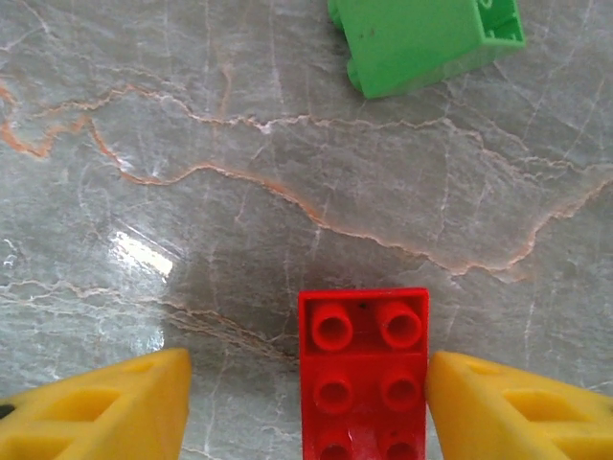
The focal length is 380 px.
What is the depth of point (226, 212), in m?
0.104
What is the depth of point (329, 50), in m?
0.100
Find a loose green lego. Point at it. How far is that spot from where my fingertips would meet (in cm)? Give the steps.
Where the fingertips would meet: pixel (311, 367), depth ≈ 9.3 cm
Loose green lego: pixel (426, 38), depth ≈ 7.7 cm
Forward = object depth - fingertip depth = 7.7 - 9.3 = -1.6 cm
Right of the fingertips ≈ 2.4 cm
Down from the fingertips ≈ -7.4 cm
Total distance = sqrt(forward^2 + right^2 + down^2) = sqrt((-1.6)^2 + 2.4^2 + (-7.4)^2) = 7.9 cm
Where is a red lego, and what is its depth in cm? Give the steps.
Location: (364, 375)
Edge pixels: (300, 374), (425, 374)
Size in pixels = 425 - 300 = 125 px
Real size ≈ 3.1 cm
Distance from the camera = focal length * real size / size in pixels = 380 * 3.1 / 125 = 9.4 cm
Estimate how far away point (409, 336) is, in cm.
9.0
